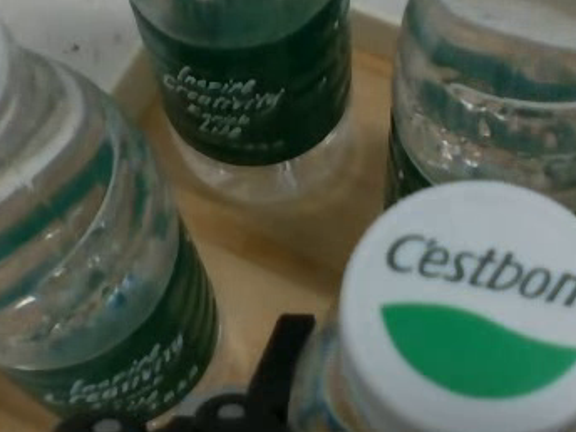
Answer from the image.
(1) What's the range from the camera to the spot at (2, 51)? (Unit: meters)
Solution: 0.165 m.
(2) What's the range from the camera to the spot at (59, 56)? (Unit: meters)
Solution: 0.376 m.
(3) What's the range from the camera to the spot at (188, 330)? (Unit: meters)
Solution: 0.261 m.
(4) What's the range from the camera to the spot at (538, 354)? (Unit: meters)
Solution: 0.129 m.
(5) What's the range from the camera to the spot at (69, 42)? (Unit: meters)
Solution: 0.378 m.
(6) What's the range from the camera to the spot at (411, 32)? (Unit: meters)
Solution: 0.208 m.
